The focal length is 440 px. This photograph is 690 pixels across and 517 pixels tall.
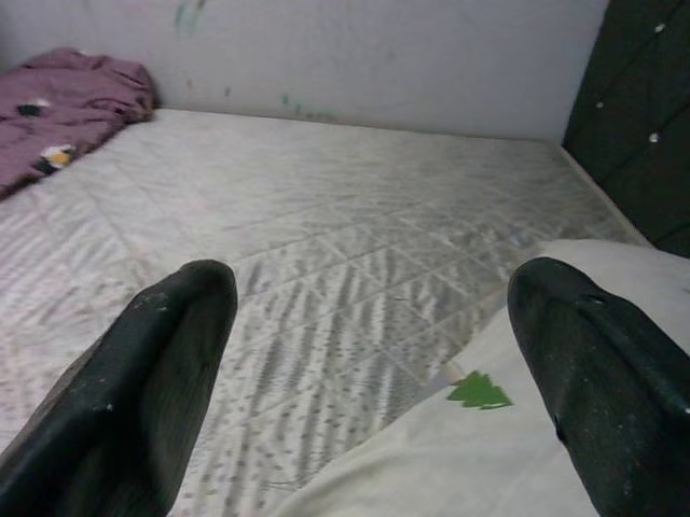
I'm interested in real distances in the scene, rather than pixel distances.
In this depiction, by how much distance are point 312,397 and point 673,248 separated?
67.9cm

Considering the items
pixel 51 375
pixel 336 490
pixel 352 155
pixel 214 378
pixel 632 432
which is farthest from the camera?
pixel 352 155

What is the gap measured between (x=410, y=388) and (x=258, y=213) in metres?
0.47

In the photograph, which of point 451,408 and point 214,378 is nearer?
point 214,378

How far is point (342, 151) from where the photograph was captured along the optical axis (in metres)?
1.12

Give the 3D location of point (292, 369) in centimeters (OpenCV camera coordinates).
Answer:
(-6.6, 13.7, 53.5)

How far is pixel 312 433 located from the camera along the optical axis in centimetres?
46.6

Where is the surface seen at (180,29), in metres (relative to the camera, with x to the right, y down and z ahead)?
(-0.471, -0.646, 1.239)

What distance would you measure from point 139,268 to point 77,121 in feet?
2.16

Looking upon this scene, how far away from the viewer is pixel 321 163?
1058mm

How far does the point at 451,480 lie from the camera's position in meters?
0.30

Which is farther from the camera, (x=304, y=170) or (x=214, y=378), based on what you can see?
(x=304, y=170)

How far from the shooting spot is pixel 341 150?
3.711 feet

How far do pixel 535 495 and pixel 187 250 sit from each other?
2.024 ft

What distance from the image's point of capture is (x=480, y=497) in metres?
0.29

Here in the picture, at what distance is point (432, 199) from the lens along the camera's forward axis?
93.1 cm

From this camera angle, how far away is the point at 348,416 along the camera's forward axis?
0.49 m

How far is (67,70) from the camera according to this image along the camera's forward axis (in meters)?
1.24

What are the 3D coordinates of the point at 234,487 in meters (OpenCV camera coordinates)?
(-0.106, 0.217, 0.414)

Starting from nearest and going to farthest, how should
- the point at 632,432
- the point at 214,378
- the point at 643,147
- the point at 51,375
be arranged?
the point at 632,432
the point at 214,378
the point at 51,375
the point at 643,147

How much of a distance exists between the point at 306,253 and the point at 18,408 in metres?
0.43

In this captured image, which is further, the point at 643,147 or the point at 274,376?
the point at 643,147

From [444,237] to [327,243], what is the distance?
0.718ft
